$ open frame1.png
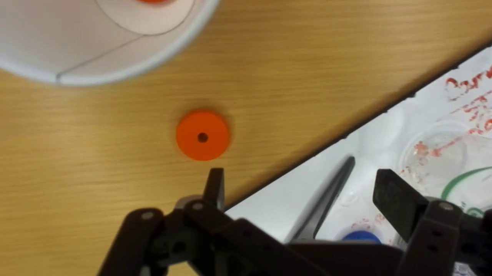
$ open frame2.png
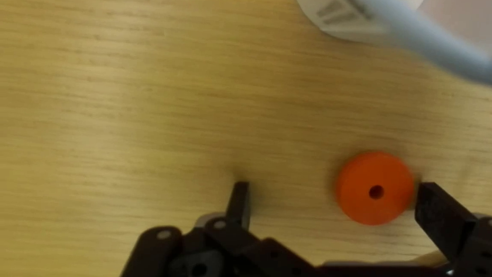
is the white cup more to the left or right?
Right.
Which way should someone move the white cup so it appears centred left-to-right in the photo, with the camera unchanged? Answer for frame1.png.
Right.
